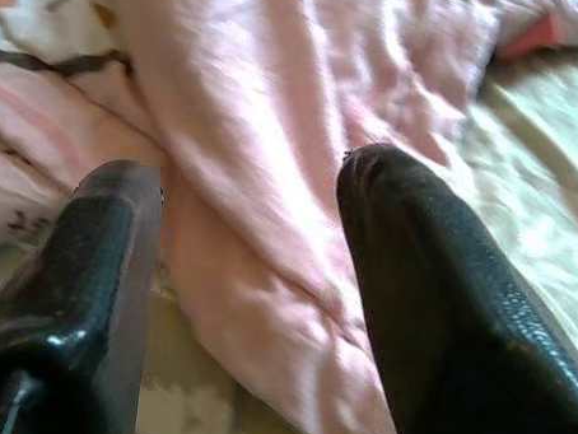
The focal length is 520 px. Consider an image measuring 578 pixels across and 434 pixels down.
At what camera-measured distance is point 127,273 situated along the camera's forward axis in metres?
0.062

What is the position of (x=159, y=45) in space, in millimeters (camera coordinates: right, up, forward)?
(-67, 88, 261)

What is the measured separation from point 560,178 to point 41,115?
12.40 inches

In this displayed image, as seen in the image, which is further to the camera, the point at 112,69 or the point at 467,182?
the point at 467,182

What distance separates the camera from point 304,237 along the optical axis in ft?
0.781

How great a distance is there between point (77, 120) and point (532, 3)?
0.986 ft

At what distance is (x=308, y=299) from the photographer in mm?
229

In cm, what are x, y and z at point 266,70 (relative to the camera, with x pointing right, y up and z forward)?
(-1.3, 7.5, 26.4)

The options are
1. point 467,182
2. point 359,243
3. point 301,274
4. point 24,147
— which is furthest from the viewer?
point 467,182

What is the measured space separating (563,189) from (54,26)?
324mm

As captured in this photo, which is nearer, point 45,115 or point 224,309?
point 224,309

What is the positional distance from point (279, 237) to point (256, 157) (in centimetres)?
4.0

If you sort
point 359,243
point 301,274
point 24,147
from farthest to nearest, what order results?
point 24,147 → point 301,274 → point 359,243

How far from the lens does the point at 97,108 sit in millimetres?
277

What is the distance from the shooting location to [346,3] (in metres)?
0.301

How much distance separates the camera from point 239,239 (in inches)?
9.24

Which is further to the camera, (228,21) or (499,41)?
(499,41)

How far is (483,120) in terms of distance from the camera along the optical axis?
35.8 centimetres

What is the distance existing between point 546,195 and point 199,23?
233 mm

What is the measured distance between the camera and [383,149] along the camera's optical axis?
0.303 ft

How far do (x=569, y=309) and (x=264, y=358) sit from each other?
6.94 inches

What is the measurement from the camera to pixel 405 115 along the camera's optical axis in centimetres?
31.4

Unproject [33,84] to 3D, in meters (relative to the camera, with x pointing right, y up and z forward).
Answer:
(-0.143, 0.074, 0.276)
